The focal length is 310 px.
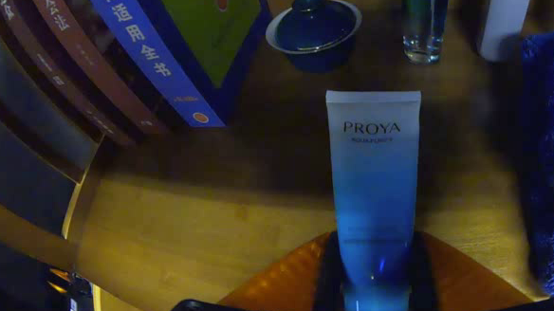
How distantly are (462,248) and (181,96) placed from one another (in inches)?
8.78

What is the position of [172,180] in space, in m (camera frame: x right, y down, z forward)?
(-0.087, 0.025, 0.243)

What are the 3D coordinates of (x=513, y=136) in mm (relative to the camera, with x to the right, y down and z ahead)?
(154, -11, 161)

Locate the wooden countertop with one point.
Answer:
(200,217)

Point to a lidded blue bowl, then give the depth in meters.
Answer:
(313, 32), 0.208 meters

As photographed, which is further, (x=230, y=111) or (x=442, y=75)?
(x=230, y=111)

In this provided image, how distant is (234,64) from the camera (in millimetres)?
266

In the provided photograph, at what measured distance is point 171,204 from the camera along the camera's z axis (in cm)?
23.2

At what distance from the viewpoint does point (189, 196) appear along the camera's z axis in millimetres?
230

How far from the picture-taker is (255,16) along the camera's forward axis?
0.290 m

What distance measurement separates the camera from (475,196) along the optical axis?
0.508 ft

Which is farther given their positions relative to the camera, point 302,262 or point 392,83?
point 392,83

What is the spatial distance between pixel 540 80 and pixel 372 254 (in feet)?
0.428

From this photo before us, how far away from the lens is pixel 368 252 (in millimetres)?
120

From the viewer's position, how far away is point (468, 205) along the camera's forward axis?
0.506 feet

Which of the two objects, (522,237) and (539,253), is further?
(522,237)

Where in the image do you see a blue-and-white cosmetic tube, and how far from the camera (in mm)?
(372,179), 109 mm

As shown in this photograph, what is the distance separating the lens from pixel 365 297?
122 millimetres

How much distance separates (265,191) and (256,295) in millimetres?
119

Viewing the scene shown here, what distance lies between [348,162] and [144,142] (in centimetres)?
23.0
